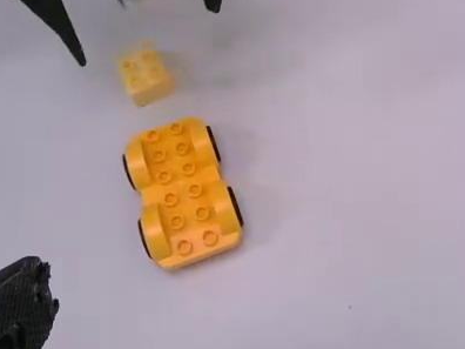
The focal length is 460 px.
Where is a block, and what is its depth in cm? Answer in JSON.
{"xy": [147, 80], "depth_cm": 33.7}
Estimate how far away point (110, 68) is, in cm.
36.7
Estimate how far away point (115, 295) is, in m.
0.28
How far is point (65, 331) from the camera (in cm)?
27.0
